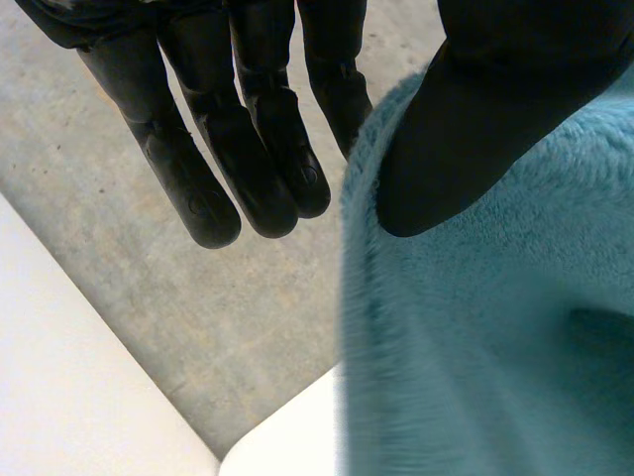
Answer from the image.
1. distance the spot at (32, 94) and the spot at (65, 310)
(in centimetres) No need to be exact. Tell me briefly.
34 centimetres or so.
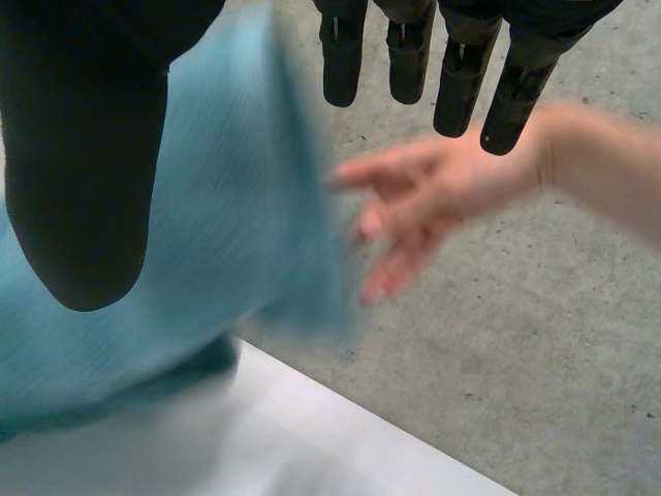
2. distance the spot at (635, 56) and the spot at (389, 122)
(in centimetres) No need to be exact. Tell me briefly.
36 centimetres or so.
